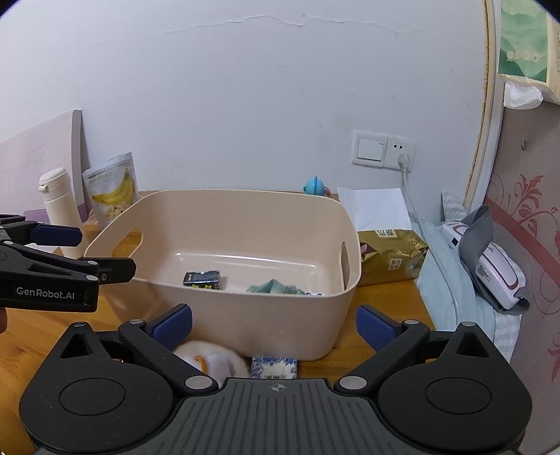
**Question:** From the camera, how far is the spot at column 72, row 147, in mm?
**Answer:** 544 mm.

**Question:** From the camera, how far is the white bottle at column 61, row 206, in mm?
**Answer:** 348 mm.

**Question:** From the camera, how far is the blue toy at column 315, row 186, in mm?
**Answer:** 571 mm.

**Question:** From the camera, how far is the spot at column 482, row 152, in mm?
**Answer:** 550 mm.

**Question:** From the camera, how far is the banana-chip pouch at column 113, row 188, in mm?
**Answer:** 468 mm.

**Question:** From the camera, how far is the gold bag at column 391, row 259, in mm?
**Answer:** 351 mm.

